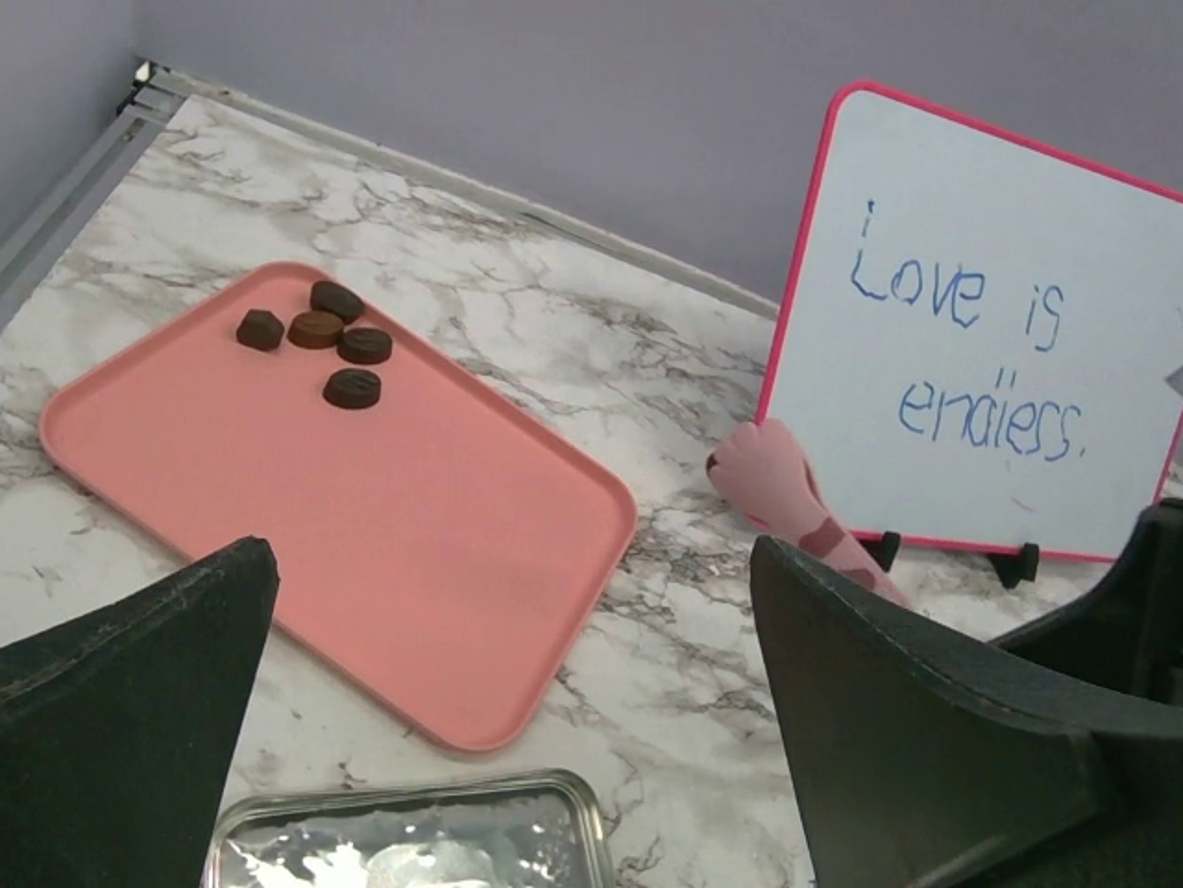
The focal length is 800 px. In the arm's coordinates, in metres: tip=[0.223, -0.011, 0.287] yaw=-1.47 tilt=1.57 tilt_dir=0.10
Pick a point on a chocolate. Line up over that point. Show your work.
Chocolate: at (353, 387)
Going straight down, the gripper lands at: (299, 880)
Error right in the picture ~ -0.019 m, after correcting for the viewing angle (in raw pixels, the point is right of the landing spot)
Error up in the picture ~ 0.274 m
Picture right, in the arm's axes = (cos(yaw), sin(yaw)) = (cos(-1.47), sin(-1.47)) = (0.101, -0.995)
Picture up, in the arm's axes = (-sin(yaw), cos(yaw)) = (0.995, 0.101)
Move = error right * picture right + error up * picture up = -0.019 * (0.101, -0.995) + 0.274 * (0.995, 0.101) = (0.271, 0.047) m
Goal = tip + move = (0.223, -0.011) + (0.271, 0.047) = (0.494, 0.036) m
Distance to move = sqrt(0.271**2 + 0.047**2) = 0.275 m
Already lined up (within 0.02 m)? 0.275 >= 0.02, so no
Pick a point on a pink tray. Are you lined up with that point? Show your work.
Pink tray: at (446, 526)
Going straight down, the gripper lands at: (299, 880)
Error right in the picture ~ 0.051 m
Error up in the picture ~ 0.196 m
Picture right, in the arm's axes = (cos(yaw), sin(yaw)) = (cos(-1.47), sin(-1.47)) = (0.101, -0.995)
Picture up, in the arm's axes = (-sin(yaw), cos(yaw)) = (0.995, 0.101)
Move = error right * picture right + error up * picture up = 0.051 * (0.101, -0.995) + 0.196 * (0.995, 0.101) = (0.200, -0.031) m
Goal = tip + move = (0.223, -0.011) + (0.200, -0.031) = (0.423, -0.042) m
Distance to move = sqrt(0.200**2 + (-0.031)**2) = 0.202 m
Lined up (within 0.02 m)? 0.202 >= 0.02, so no
